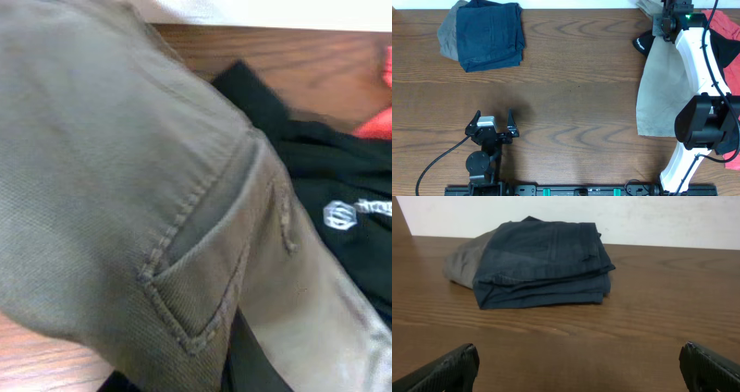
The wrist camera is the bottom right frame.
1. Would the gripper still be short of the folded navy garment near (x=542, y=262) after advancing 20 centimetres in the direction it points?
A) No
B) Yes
B
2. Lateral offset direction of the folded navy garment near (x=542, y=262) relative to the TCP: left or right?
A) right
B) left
B
